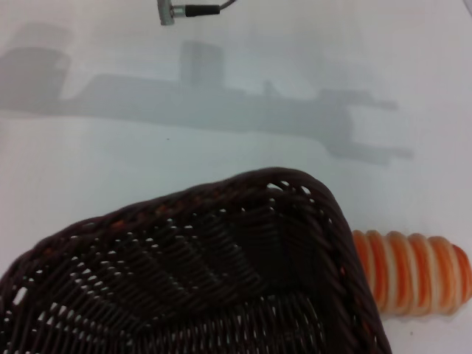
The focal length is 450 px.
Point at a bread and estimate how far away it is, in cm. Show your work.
Pixel: (414, 273)
Endpoints: (412, 234), (412, 316)
Size in pixels = 316 - 234 = 82 px
Actual size ≈ 5.9 cm
Depth = focal length · actual size / size in pixels = 450 · 5.9 / 82 = 32.4 cm
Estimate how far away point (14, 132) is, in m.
0.38
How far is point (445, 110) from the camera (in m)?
0.49
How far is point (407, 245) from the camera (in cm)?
32.9
